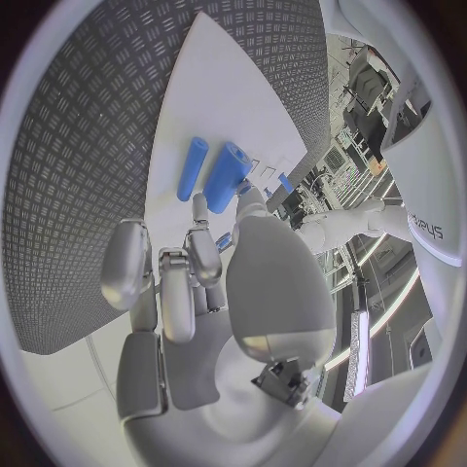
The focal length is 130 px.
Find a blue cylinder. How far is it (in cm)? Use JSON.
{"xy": [198, 148], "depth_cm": 10.2}
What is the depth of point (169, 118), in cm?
7.9
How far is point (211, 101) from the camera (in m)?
0.087
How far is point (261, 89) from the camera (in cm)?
9.9
